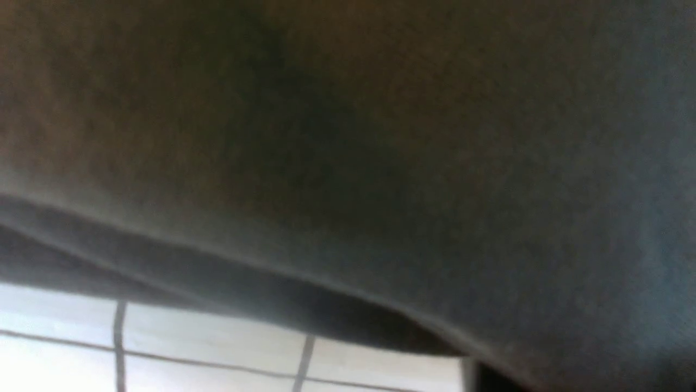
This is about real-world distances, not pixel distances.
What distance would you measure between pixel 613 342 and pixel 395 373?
0.198 feet

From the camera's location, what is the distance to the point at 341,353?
0.430 ft

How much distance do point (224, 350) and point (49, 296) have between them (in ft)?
0.147

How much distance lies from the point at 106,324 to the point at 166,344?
0.016 metres

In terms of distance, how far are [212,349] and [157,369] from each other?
18mm

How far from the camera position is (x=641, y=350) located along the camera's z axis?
0.089 metres

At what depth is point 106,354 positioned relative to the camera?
13.2 centimetres

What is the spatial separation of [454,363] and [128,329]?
0.086 meters

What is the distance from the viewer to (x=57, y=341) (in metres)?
0.130

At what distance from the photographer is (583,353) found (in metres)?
0.097

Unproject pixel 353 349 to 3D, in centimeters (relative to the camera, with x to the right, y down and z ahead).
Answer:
(-0.1, 3.8, 13.0)

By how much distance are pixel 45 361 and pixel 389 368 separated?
0.093 metres

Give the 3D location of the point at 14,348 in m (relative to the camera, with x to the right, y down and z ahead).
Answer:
(-0.091, 0.038, 0.131)

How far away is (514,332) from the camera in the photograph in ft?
0.320

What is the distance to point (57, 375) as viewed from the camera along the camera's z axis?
136mm

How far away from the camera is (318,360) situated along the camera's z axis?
132mm

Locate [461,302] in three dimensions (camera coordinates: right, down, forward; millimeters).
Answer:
(20, 19, 96)

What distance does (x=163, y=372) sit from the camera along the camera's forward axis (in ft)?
0.443
